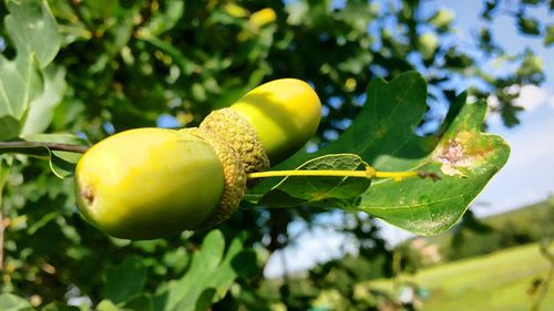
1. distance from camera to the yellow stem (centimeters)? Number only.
18
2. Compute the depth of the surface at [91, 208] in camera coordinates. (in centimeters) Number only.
17
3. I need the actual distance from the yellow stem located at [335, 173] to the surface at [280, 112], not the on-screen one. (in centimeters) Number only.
2
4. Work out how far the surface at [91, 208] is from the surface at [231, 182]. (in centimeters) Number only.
3
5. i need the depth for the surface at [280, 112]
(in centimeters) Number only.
20
